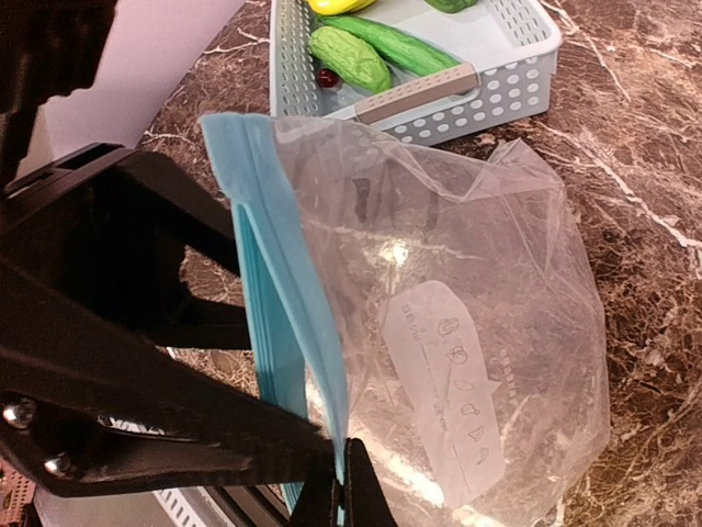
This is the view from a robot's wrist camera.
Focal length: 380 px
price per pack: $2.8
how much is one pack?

$2.8 per pack

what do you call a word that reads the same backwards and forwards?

it's called a palindrome, like "level".

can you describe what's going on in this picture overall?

a black gripper is holding a clear plastic bag by its blue top edge over a brown marbled surface. behind it there's a pale grey basket with what look like green and yellow vegetables in it. the bag has a white printed panel with little drawings on it.

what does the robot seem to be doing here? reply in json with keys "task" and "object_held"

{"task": "holding or opening a bag, maybe to pack produce", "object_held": "clear plastic bag with a blue top edge"}

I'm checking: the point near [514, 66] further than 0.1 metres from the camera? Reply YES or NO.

YES

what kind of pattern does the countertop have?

it's brown with a marbled look and pale, branching veins.

